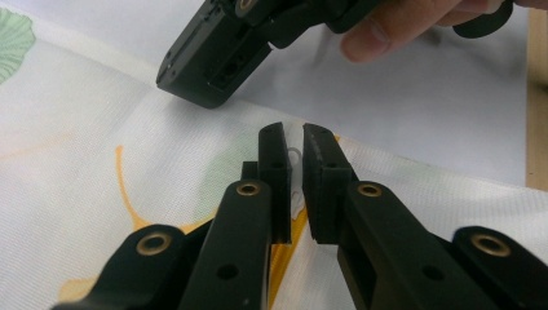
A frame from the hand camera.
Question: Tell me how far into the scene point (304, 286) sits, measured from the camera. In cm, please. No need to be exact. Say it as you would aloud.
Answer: Ten centimetres

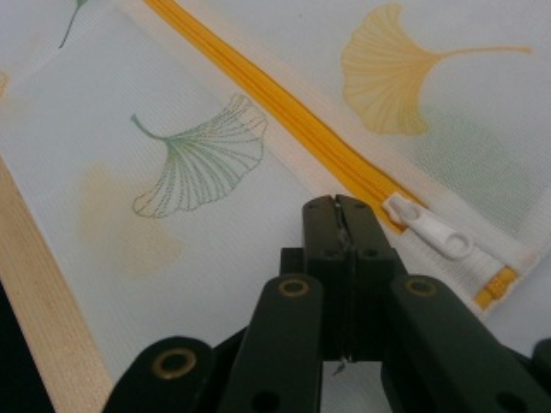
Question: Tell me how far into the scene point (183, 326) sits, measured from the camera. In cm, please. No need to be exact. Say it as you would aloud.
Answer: Eleven centimetres

